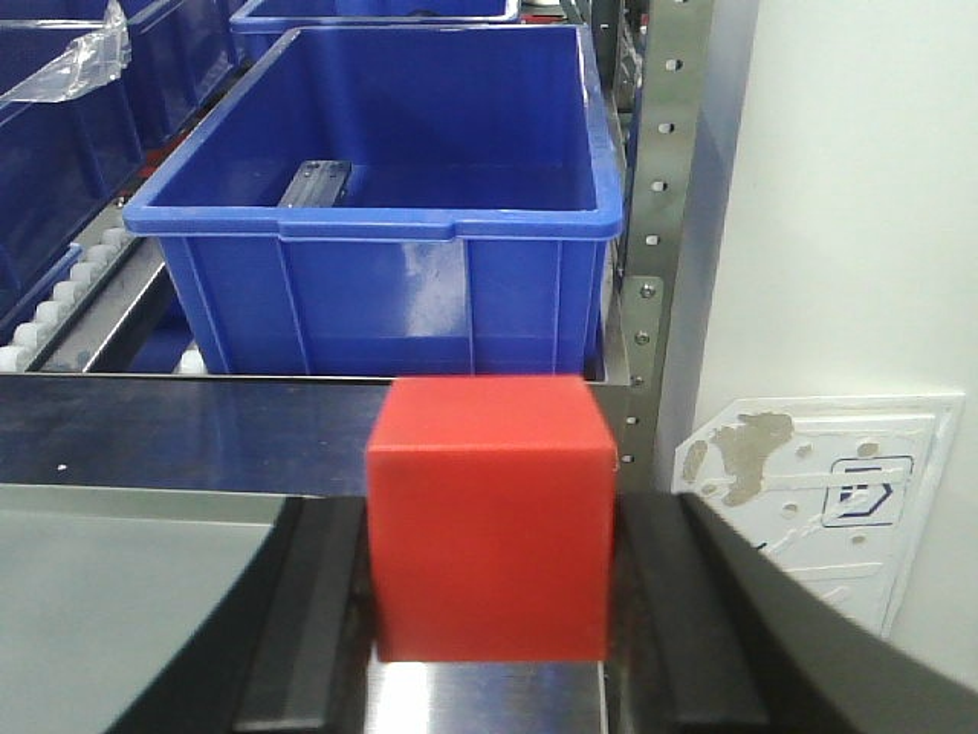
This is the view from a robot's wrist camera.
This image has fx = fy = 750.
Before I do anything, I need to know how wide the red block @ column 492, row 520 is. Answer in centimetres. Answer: around 3.4 centimetres
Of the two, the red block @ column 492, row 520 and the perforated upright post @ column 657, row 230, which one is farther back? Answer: the perforated upright post
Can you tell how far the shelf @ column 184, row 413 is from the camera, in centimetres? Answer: around 55.4 centimetres
